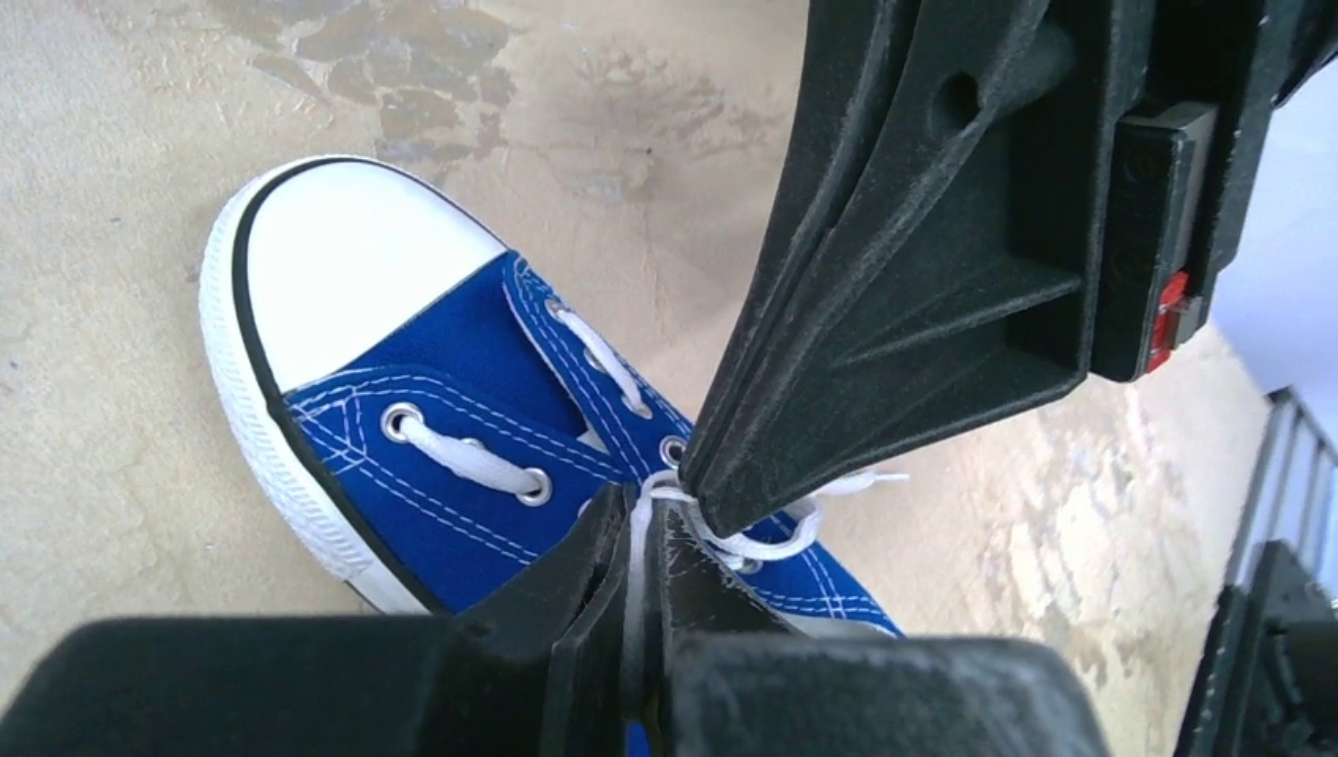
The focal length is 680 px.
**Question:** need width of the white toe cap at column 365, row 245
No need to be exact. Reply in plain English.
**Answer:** I'd estimate 2 in.

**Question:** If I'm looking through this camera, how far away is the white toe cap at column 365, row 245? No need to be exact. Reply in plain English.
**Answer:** About 6 in from the camera.

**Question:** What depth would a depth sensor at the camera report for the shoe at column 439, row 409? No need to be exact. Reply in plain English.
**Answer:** The camera is 6 in from the shoe at column 439, row 409.

